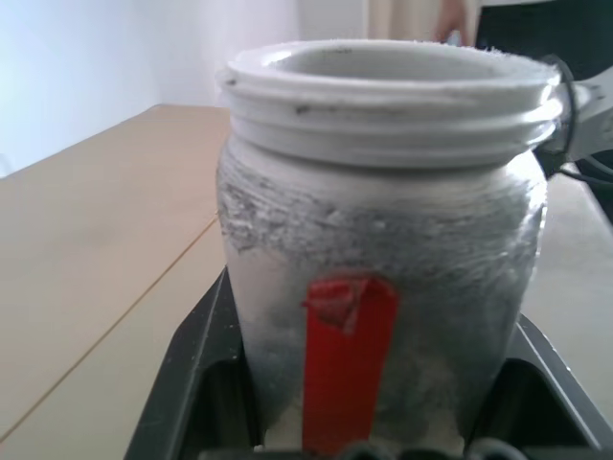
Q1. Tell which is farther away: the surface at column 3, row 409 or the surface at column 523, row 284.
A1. surface at column 3, row 409

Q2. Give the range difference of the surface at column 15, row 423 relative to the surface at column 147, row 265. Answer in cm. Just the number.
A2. -12.1

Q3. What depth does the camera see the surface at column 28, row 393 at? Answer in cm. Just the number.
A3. 24.6

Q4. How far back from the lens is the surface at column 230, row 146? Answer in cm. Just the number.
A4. 6.2

